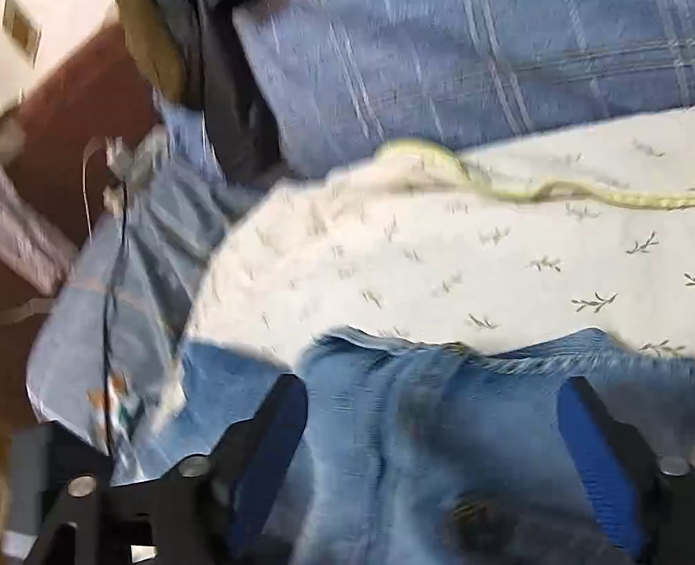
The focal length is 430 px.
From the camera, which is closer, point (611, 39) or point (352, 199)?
point (611, 39)

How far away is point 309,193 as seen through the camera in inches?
18.71

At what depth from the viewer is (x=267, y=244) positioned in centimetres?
50.3

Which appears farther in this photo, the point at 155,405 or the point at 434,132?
the point at 155,405

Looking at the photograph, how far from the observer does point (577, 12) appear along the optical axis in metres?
0.234

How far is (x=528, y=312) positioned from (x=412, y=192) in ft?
0.585

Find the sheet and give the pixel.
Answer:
[627, 264]

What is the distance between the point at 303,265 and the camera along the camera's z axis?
45.6cm

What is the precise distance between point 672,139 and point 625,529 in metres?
0.290

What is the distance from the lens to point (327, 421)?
219mm

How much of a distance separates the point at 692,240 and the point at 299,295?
0.344 m

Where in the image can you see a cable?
(106,346)

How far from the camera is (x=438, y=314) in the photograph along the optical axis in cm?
29.6

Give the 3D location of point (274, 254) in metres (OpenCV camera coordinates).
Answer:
(-0.086, -0.032, 0.496)

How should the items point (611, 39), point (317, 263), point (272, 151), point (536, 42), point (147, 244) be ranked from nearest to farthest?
point (611, 39)
point (536, 42)
point (317, 263)
point (272, 151)
point (147, 244)

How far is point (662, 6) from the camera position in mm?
187

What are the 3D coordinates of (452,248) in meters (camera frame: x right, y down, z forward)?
(0.082, -0.027, 0.324)

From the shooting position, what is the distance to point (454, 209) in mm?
344

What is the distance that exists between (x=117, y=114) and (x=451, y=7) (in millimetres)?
853
